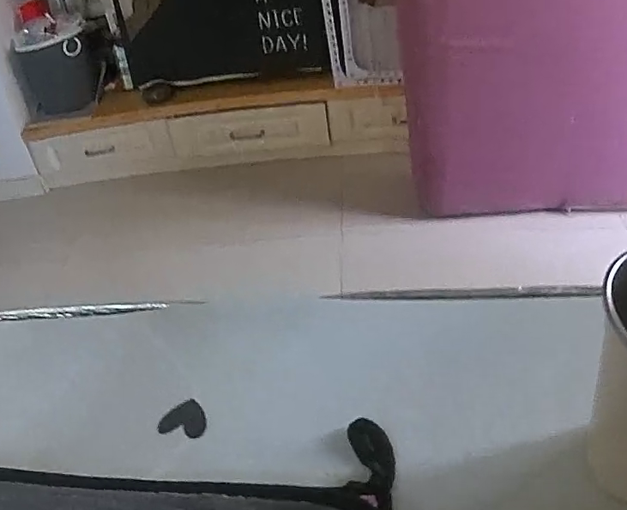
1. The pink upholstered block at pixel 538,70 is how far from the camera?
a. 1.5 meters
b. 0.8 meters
a. 1.5 meters
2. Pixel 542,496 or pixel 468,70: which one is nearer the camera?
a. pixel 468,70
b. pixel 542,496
b. pixel 542,496
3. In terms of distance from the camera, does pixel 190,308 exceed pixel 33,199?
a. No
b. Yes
a. No
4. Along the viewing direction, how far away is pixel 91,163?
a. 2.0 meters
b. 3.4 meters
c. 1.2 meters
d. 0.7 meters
a. 2.0 meters
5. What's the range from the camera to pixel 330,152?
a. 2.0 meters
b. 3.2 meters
a. 2.0 meters
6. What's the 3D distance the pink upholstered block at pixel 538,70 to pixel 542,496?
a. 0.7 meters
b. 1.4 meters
b. 1.4 meters
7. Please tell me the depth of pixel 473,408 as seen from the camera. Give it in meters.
0.3 meters
